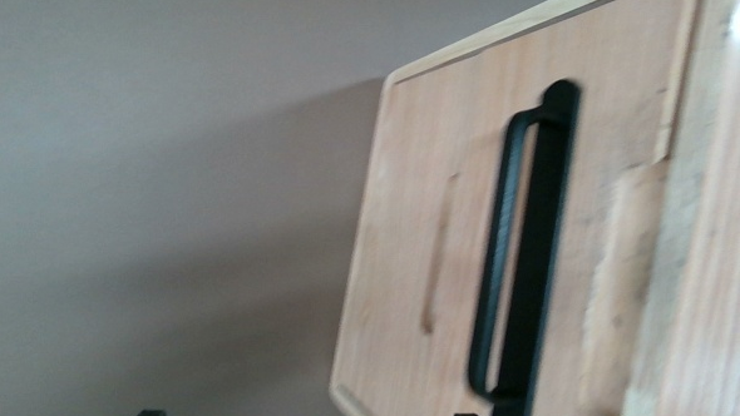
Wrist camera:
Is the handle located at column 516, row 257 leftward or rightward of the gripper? right
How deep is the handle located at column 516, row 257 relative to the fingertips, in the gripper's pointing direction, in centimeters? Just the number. 9.8
